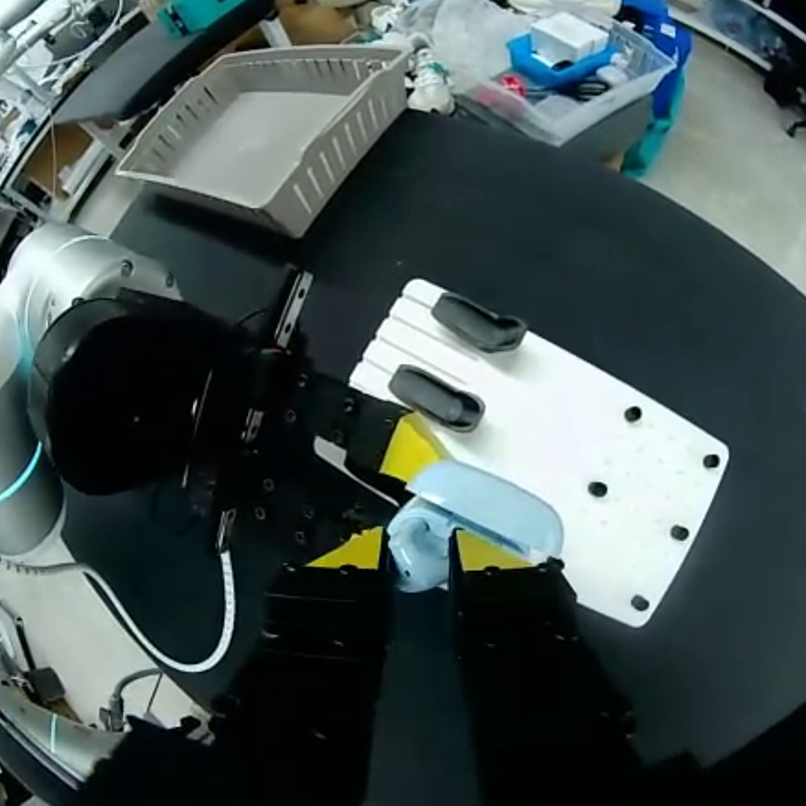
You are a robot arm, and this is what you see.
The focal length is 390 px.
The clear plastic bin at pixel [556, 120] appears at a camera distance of 41 centimetres.
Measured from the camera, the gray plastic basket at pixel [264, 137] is 40 centimetres away.
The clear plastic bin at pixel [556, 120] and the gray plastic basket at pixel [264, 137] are 39 centimetres apart.
